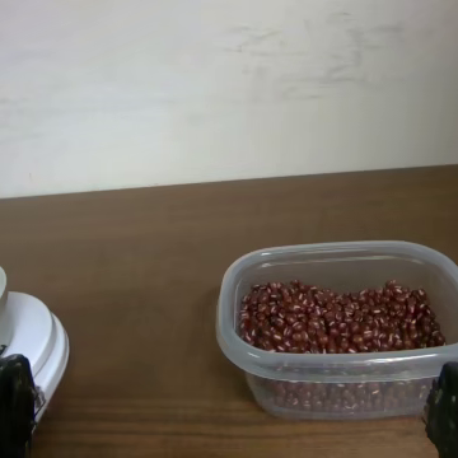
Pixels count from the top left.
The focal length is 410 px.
<question>Horizontal and vertical move so the jaws point at the bowl at pixel (361, 386)? Reply in plain English.</question>
<answer>Roughly 7.0 cm to the right and 10.8 cm down.</answer>
